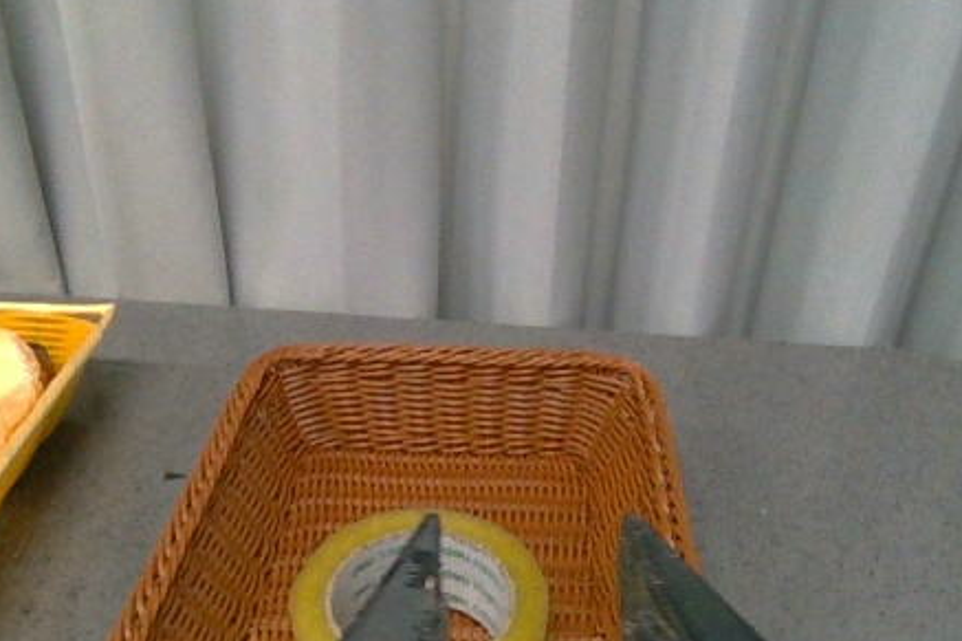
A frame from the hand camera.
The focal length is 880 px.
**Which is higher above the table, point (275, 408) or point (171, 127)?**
Point (171, 127).

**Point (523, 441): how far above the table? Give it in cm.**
2.2cm.

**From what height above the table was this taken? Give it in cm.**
34.7cm.

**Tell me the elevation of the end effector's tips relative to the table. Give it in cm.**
27.7cm.

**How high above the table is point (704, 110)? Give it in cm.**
17.7cm.

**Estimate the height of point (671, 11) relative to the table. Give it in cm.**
24.0cm.

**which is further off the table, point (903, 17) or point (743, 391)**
Point (903, 17).

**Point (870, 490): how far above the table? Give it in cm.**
0.0cm.

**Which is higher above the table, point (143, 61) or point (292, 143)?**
Point (143, 61).

